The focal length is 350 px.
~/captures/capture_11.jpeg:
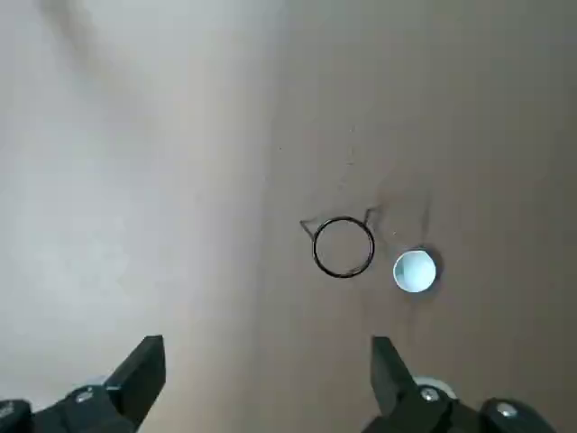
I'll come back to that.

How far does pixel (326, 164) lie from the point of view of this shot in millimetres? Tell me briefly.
Somewhere near 574 mm.

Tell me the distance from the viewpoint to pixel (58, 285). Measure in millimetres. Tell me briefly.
Roughly 627 mm from the viewpoint.

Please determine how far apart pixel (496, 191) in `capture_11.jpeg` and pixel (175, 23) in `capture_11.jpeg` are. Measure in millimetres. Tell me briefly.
About 594 mm.

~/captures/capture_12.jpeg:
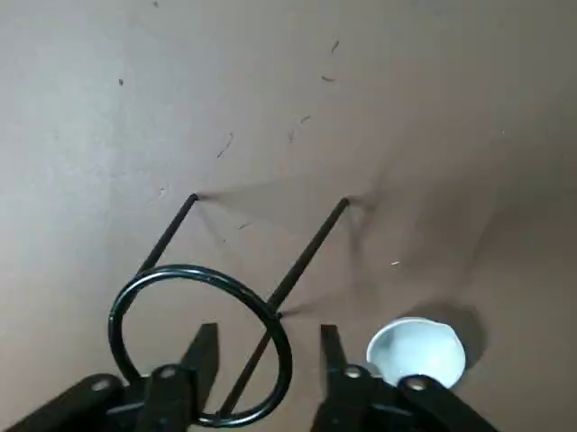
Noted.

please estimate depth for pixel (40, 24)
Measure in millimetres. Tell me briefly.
About 239 mm.

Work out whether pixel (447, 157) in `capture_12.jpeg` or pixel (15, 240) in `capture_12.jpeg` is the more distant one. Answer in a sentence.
I'd go with pixel (15, 240) in `capture_12.jpeg`.

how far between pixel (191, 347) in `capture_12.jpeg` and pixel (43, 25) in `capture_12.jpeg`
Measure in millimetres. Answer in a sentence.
I'd say 251 mm.

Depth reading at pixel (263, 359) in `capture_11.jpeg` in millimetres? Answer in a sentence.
It's 605 mm away.

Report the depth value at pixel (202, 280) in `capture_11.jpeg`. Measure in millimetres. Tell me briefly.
Close to 604 mm.

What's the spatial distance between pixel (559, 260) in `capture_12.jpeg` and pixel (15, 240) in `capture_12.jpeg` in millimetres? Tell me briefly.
About 424 mm.

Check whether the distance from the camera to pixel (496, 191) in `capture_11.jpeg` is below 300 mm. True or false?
False.

